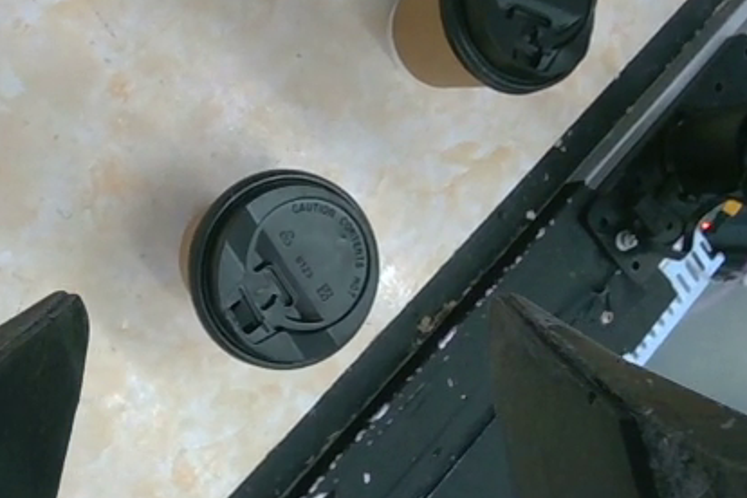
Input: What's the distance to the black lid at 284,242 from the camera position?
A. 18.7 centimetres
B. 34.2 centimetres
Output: B.
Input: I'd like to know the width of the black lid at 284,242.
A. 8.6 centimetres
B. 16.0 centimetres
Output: A.
